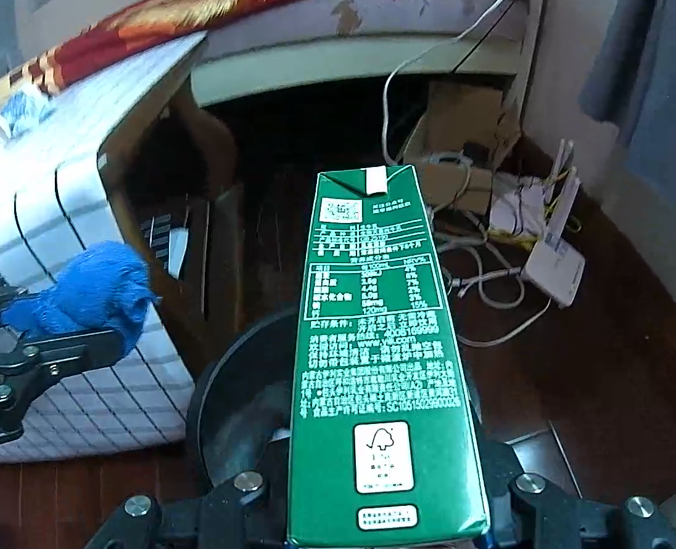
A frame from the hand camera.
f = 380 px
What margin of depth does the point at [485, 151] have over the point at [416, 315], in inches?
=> The point at [485, 151] sits 31.1 inches further back.
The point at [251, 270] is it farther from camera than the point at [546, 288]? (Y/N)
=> Y
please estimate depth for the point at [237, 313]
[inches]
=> That's 22.2 inches.
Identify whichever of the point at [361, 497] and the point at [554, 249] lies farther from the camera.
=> The point at [554, 249], by depth.
